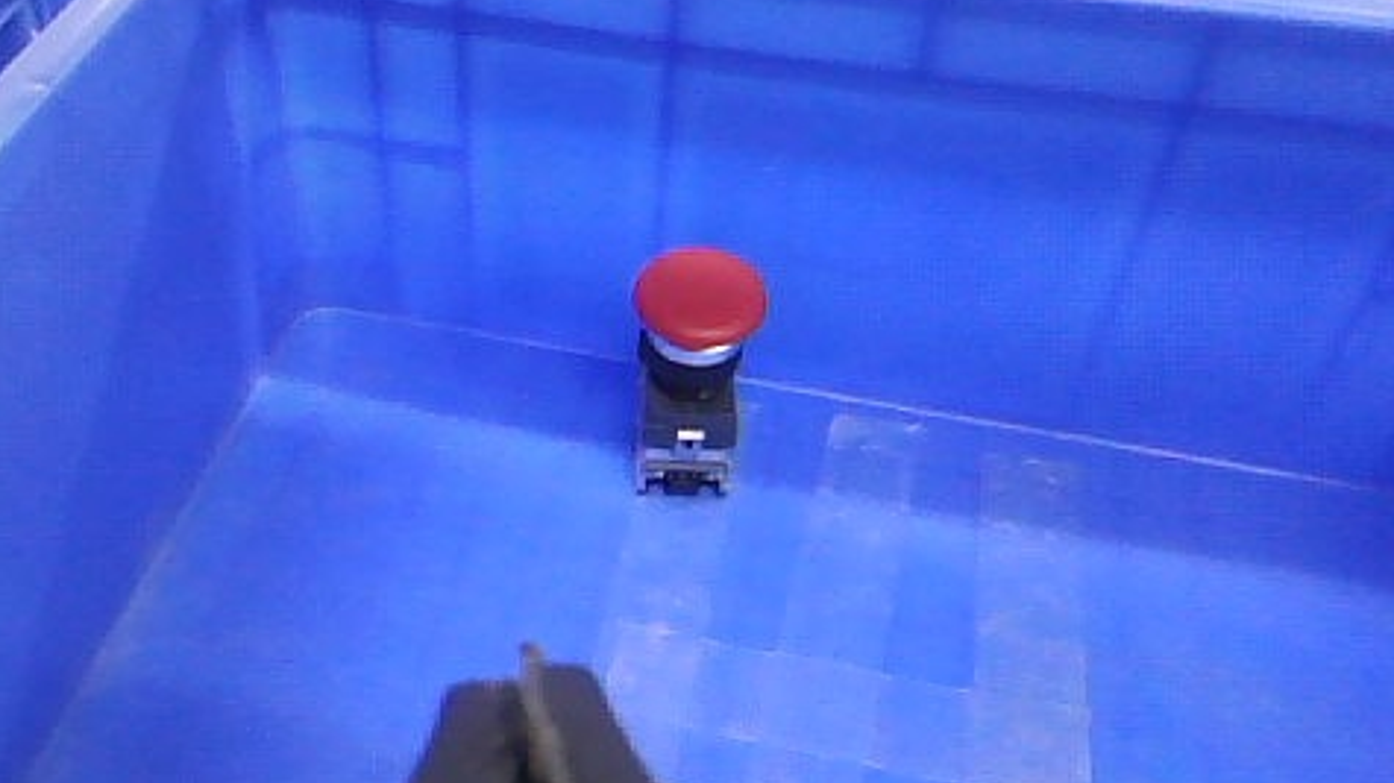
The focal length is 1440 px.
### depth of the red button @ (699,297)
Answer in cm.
About 41.8 cm

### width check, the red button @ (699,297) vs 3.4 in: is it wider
No

